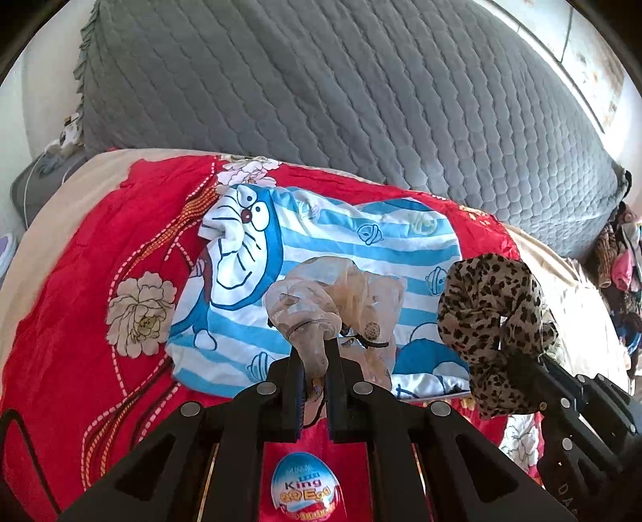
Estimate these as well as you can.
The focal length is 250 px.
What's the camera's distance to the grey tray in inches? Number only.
grey tray not visible
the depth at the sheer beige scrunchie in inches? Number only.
4.2
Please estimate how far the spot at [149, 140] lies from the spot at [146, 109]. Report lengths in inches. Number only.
2.7
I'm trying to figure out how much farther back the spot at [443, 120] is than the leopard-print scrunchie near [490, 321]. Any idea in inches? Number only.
12.8
